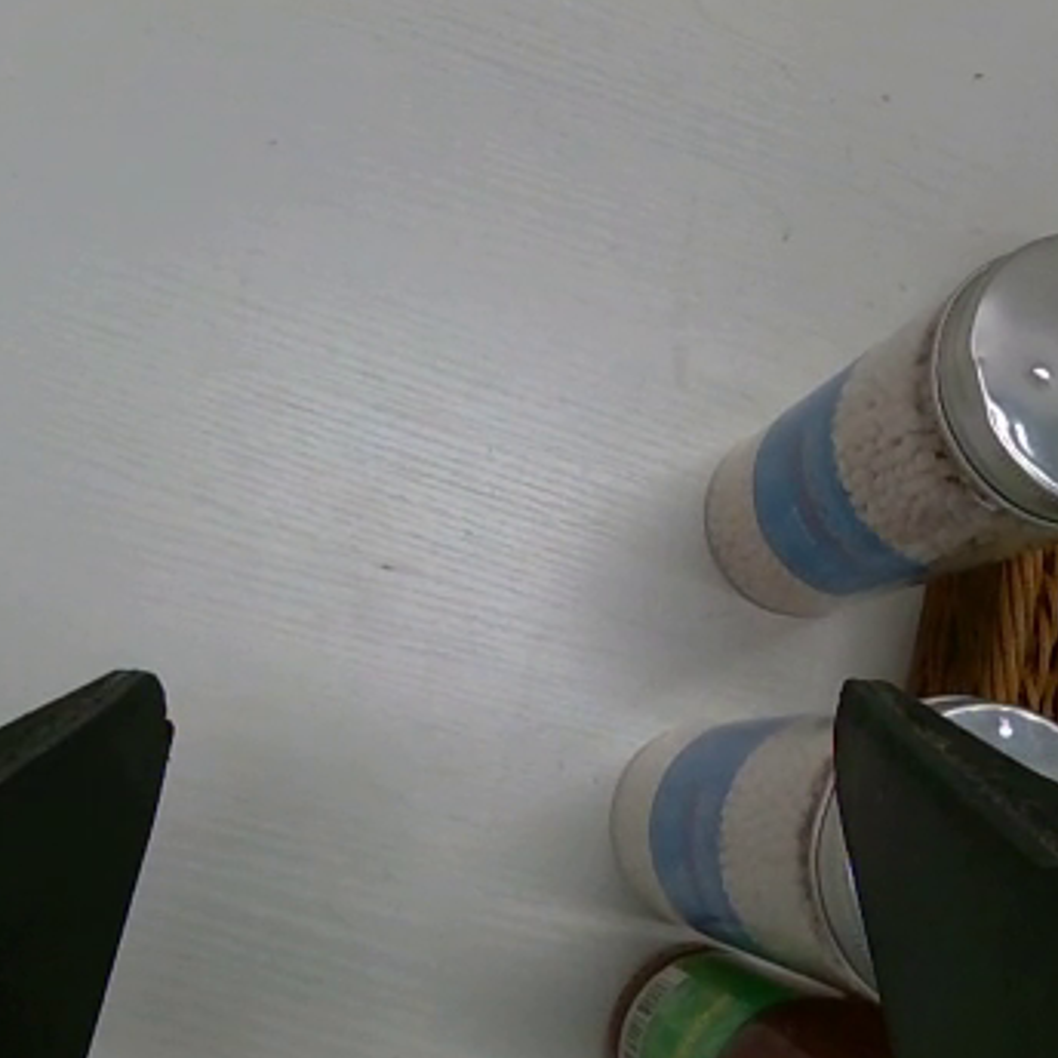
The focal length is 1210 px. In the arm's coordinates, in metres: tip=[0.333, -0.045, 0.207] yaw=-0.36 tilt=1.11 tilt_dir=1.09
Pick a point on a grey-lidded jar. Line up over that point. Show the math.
Grey-lidded jar: pixel (1041, 410)
Going straight down, the gripper lands at: (348, 772)
Gap right in the picture ~ 0.114 m
Gap up in the picture ~ 0.063 m
Picture right, in the arm's axes = (cos(yaw), sin(yaw)) = (cos(-0.36), sin(-0.36)) = (0.936, -0.352)
Picture up, in the arm's axes = (-sin(yaw), cos(yaw)) = (0.352, 0.936)
Move = gap right * picture right + gap up * picture up = 0.114 * (0.936, -0.352) + 0.063 * (0.352, 0.936) = (0.129, 0.019) m
New position = tip + move = (0.333, -0.045) + (0.129, 0.019) = (0.462, -0.026) m
Length of the move = sqrt(0.129**2 + 0.019**2) = 0.130 m
Lined up to begin with (within 0.02 m)? 0.130 >= 0.02, so no
